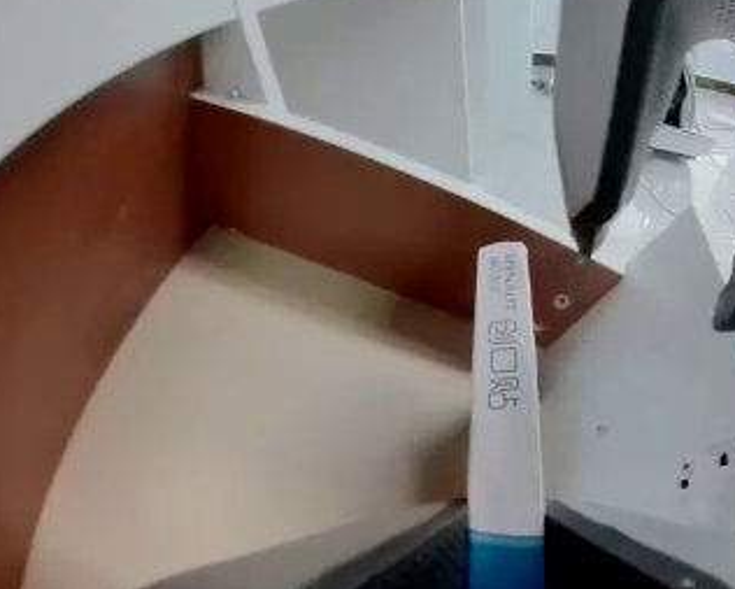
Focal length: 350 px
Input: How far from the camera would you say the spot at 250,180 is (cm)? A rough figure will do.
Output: 24 cm
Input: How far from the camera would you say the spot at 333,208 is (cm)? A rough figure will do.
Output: 23 cm
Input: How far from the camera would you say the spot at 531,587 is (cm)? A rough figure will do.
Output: 7 cm
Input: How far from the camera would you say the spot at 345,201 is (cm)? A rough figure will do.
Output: 22 cm
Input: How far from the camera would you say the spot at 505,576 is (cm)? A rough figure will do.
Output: 8 cm
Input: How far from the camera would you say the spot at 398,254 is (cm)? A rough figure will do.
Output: 24 cm
